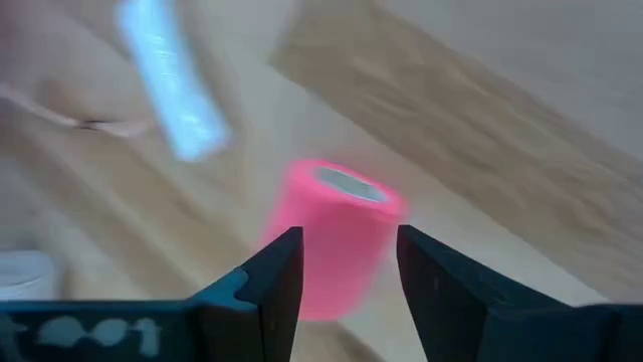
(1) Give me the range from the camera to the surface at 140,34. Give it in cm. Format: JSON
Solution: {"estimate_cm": 15.8}
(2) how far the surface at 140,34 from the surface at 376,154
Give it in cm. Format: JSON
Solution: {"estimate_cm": 12.9}
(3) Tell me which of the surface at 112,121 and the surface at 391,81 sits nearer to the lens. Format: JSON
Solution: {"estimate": "surface at 391,81"}
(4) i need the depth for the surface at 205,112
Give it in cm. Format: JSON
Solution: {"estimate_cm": 16.0}
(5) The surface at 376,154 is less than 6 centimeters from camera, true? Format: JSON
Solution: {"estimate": false}
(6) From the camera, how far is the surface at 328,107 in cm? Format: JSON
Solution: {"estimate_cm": 14.8}
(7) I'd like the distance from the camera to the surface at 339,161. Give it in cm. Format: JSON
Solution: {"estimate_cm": 15.1}
